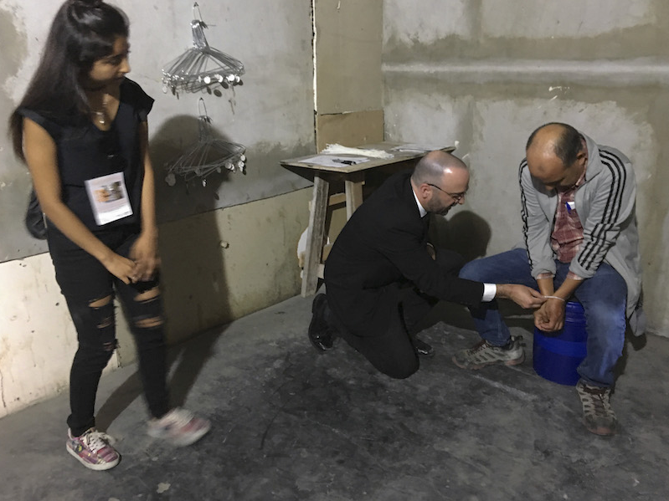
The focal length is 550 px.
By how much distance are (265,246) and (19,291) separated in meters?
1.21

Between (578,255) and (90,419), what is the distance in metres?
1.83

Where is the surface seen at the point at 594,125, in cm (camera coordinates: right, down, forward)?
(122, -59, 261)

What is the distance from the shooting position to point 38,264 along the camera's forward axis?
7.00 ft

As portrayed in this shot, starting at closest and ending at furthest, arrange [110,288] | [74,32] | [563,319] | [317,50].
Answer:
[74,32]
[110,288]
[563,319]
[317,50]

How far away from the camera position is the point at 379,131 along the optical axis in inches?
135

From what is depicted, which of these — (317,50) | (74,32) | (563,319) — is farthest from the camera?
(317,50)

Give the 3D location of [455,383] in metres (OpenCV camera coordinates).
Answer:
(0.50, 0.55, 2.32)

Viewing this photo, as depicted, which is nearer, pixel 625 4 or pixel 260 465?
pixel 260 465

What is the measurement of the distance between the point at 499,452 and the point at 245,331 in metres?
1.37

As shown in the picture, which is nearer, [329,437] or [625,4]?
[329,437]

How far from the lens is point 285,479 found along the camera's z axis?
5.95ft

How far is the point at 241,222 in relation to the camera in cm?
283

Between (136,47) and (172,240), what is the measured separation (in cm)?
84

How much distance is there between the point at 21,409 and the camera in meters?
2.20

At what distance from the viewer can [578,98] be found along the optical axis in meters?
2.63

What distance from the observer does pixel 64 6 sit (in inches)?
57.7

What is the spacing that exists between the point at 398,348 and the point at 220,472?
0.86m

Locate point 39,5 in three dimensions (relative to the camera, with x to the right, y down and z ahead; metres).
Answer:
(-1.05, -0.87, 1.96)

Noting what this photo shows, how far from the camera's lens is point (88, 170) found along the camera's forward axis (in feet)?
5.28

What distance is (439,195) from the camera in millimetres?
2090

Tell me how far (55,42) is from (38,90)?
0.14 m
